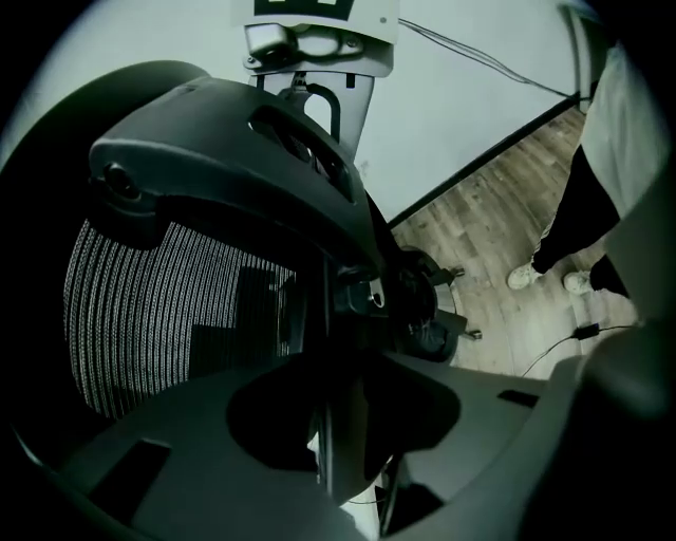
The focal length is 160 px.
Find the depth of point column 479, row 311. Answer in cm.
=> 69.0 centimeters
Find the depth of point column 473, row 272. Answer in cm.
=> 74.7 centimeters
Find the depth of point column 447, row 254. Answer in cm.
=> 88.0 centimeters
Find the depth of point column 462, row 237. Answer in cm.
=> 81.7 centimeters
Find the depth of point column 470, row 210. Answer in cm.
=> 78.2 centimeters
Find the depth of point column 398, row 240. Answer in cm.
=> 116.9 centimeters
